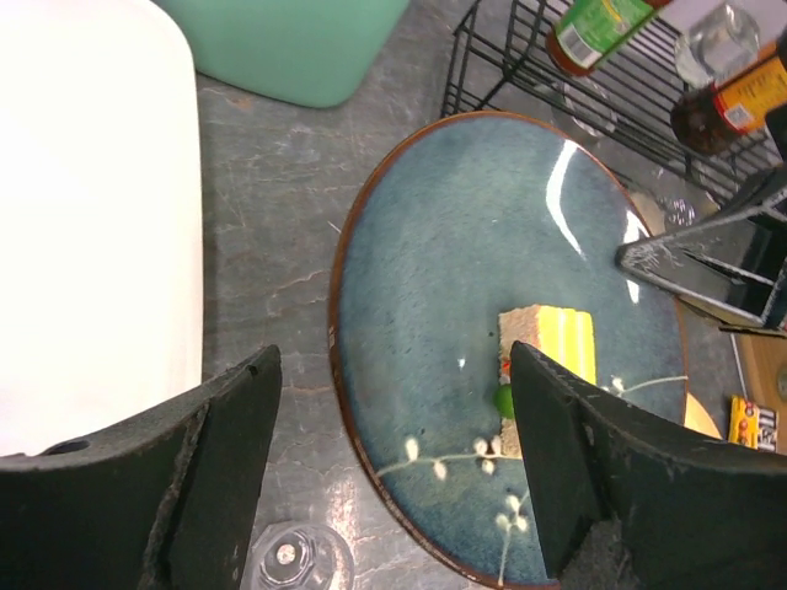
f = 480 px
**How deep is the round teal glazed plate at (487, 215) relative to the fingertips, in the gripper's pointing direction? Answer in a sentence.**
Along the gripper's pointing direction, the round teal glazed plate at (487, 215) lies ahead of the fingertips by 89mm.

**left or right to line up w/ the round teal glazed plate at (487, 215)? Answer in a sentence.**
To reach the round teal glazed plate at (487, 215), the hand has to go right.

